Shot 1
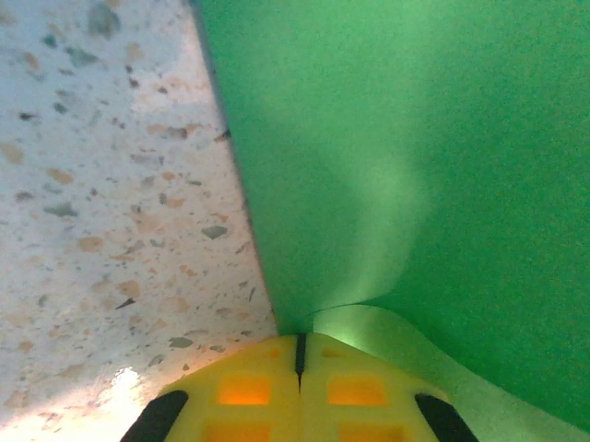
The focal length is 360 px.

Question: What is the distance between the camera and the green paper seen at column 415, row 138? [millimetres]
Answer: 71 millimeters

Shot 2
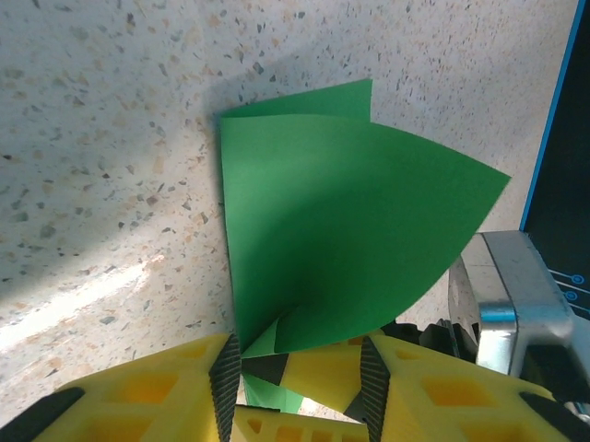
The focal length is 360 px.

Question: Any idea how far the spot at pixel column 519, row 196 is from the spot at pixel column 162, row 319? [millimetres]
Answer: 517 millimeters

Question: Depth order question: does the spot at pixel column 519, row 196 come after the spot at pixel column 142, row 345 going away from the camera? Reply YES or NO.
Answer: YES

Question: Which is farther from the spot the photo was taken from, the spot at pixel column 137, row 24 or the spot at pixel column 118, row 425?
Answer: the spot at pixel column 137, row 24

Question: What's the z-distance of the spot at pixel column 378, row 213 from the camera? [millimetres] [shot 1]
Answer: 78 millimeters

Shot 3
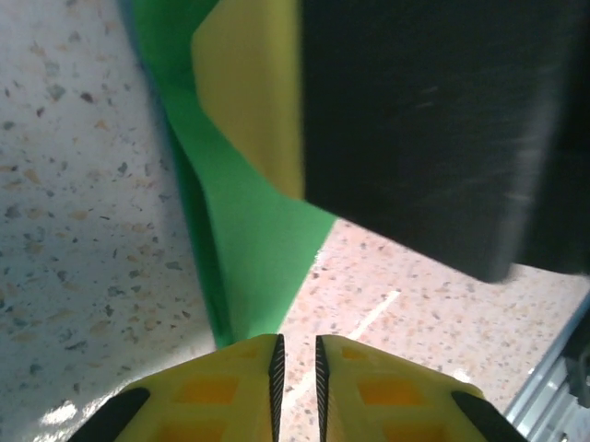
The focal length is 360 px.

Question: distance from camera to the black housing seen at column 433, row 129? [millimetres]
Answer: 46 millimeters

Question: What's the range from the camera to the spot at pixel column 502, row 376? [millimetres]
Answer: 209 millimeters

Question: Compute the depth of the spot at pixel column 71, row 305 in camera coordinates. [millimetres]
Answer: 83 millimeters

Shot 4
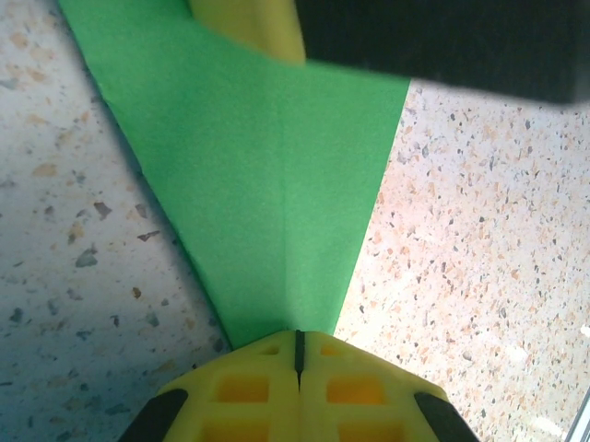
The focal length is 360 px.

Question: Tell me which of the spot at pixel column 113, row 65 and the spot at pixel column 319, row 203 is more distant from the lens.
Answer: the spot at pixel column 319, row 203

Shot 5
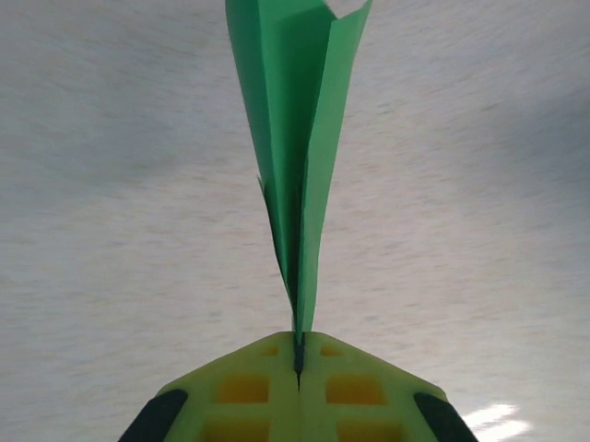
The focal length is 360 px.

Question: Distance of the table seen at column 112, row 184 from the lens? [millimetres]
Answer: 333 millimeters

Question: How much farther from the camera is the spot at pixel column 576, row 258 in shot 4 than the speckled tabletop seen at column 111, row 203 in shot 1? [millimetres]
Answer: 124 millimeters

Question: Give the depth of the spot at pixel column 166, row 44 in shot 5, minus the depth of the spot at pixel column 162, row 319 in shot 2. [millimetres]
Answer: 235 millimeters

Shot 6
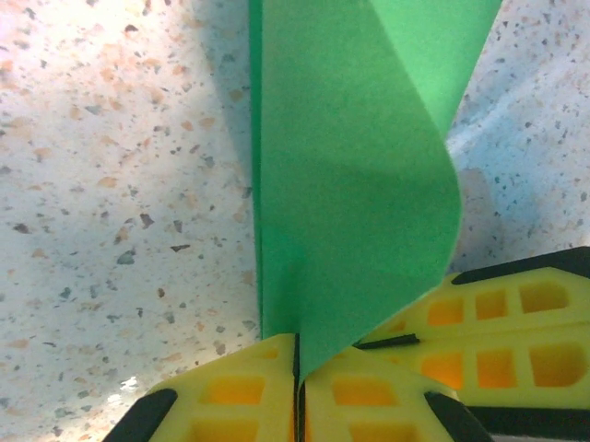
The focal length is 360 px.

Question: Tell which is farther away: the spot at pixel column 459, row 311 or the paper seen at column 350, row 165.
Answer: the spot at pixel column 459, row 311

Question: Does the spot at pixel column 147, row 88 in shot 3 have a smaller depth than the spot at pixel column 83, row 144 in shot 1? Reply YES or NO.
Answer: NO

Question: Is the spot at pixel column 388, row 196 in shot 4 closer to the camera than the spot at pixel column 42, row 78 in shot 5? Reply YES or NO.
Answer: YES

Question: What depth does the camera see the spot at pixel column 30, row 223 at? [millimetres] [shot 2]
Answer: 90 millimeters

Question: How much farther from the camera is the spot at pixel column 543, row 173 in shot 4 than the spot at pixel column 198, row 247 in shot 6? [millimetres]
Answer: 66 millimeters

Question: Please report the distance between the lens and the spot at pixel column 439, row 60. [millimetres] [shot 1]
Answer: 62 millimeters

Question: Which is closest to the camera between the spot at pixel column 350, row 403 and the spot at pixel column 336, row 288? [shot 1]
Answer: the spot at pixel column 350, row 403

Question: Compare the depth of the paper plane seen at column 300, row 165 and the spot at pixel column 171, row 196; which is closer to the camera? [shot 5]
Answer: the paper plane seen at column 300, row 165

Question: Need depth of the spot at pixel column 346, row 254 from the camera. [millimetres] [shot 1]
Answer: 81 millimeters

